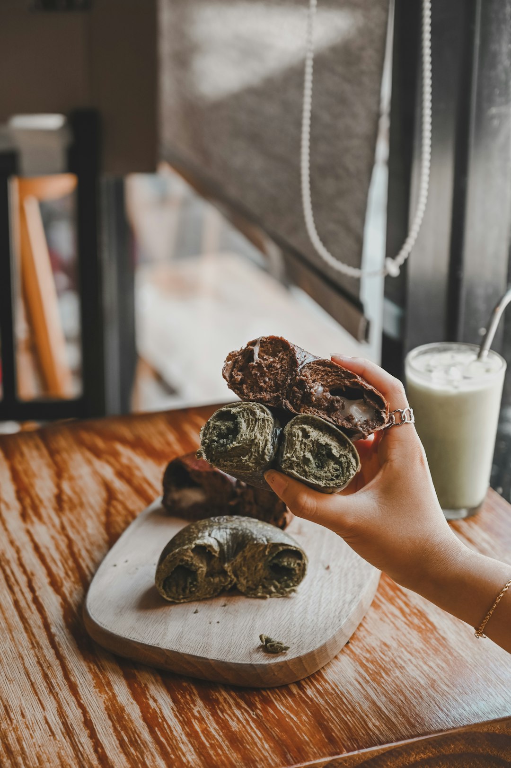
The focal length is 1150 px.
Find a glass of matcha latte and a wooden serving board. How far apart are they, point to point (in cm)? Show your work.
Glass of matcha latte: pixel (455, 419), depth ≈ 89.1 cm
Wooden serving board: pixel (226, 614), depth ≈ 77.7 cm
Offset across the image ≈ 21.7 cm
Depth offset = 89.1 − 77.7 = 11.4 cm
Distance = √(offset across the image² + depth offset²) = √(21.7² + 11.4²) = 24.5 cm
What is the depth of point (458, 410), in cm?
88.6
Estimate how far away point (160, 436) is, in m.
1.084
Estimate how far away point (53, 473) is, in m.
1.008
